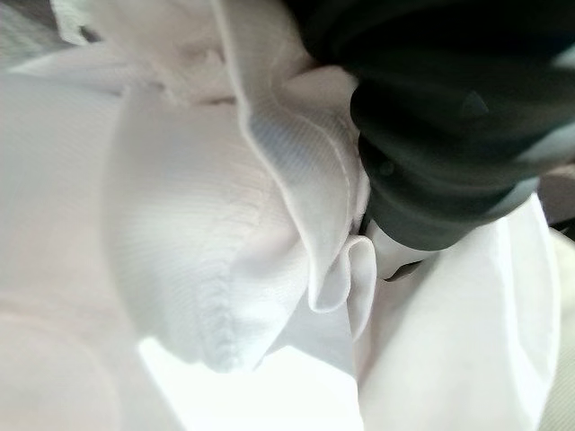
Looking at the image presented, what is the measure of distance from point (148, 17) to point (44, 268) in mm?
85

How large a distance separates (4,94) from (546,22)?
12.9cm

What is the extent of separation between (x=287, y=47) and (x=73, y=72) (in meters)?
0.065

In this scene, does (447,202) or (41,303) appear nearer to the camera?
(447,202)

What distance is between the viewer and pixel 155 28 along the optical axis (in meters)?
0.067

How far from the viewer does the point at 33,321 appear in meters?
0.094

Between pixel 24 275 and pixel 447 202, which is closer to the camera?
pixel 447 202

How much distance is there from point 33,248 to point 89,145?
4.0 cm

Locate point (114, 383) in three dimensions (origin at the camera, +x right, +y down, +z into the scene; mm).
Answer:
(-62, 54, 98)

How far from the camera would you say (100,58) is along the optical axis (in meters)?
0.076

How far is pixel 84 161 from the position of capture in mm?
88

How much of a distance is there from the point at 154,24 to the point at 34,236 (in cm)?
7.7

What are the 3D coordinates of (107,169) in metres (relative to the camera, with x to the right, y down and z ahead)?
(-0.058, -0.019, 0.087)

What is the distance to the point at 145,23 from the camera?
66mm

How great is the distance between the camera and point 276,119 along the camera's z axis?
0.217 ft

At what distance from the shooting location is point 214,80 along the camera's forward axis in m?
0.073

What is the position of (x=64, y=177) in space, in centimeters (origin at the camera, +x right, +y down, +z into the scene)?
(-7.2, -1.7, 8.9)

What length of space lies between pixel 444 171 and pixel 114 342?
0.114 m

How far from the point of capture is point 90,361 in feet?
0.320

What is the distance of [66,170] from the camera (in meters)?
0.088
